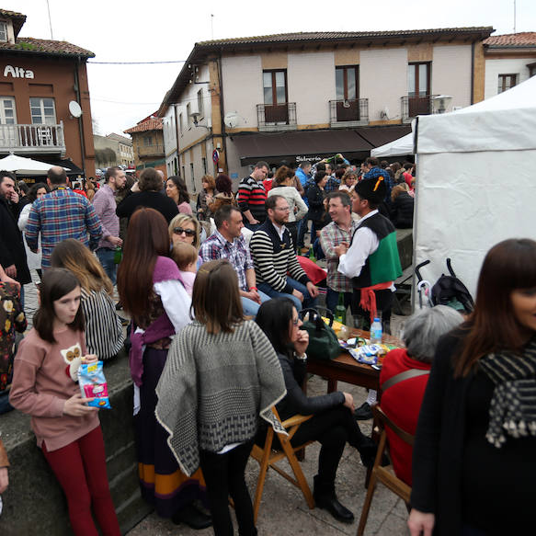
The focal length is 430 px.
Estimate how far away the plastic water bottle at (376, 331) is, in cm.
345.3
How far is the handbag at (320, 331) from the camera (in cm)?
314.3
